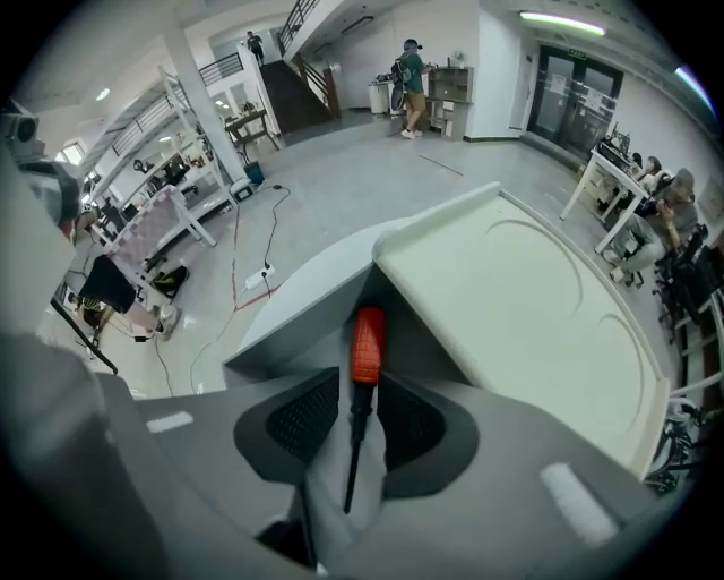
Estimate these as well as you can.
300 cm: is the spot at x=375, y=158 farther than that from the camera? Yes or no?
No.
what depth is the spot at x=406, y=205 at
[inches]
54.0 in.
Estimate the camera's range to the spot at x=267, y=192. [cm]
195.2 cm.
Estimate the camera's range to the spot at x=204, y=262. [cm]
141.0 cm.
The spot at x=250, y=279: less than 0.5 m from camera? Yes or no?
No.
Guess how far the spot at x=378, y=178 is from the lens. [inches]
66.4 in.
